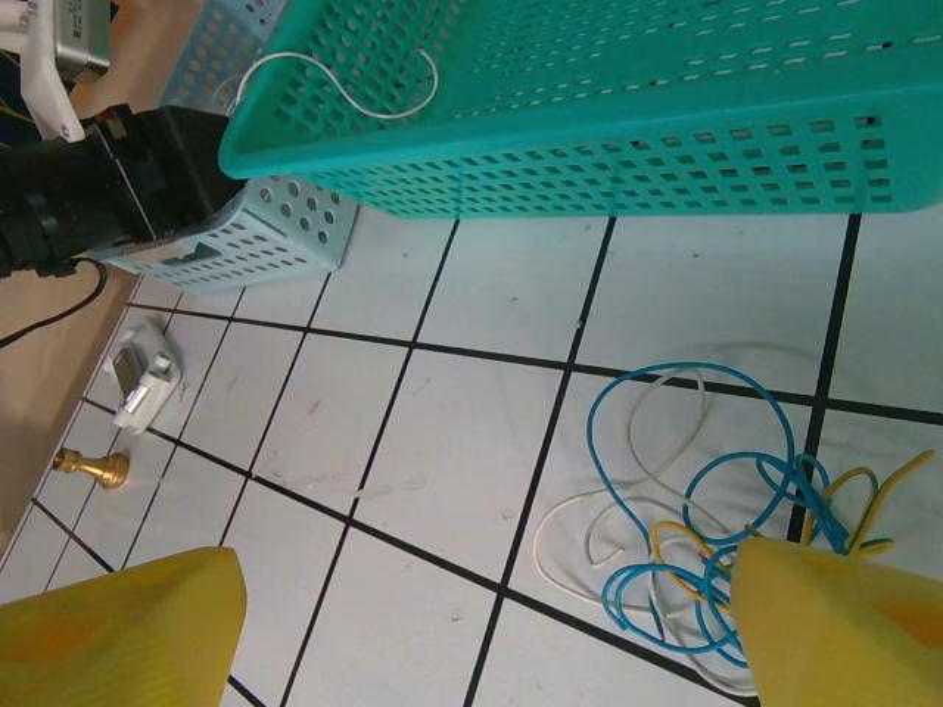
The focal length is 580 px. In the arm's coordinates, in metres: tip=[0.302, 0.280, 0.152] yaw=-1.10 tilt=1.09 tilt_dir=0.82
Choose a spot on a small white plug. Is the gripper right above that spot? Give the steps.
Small white plug: at (145, 383)
Where the gripper would land: (710, 629)
Offset right in the picture ≈ -0.371 m
Offset up in the picture ≈ 0.189 m
Picture right, in the arm's axes = (cos(yaw), sin(yaw)) = (cos(-1.10), sin(-1.10)) = (0.454, -0.891)
Picture up, in the arm's axes = (-sin(yaw), cos(yaw)) = (0.891, 0.454)
Move = offset right · picture right + offset up · picture up = -0.371 · (0.454, -0.891) + 0.189 · (0.891, 0.454) = (0.000, 0.416) m
New position = tip + move = (0.302, 0.280) + (0.000, 0.416) = (0.302, 0.696) m
Length of the move = √(0.000² + 0.416²) = 0.416 m
Lined up (within 0.02 m)? 0.416 ≥ 0.02, so no
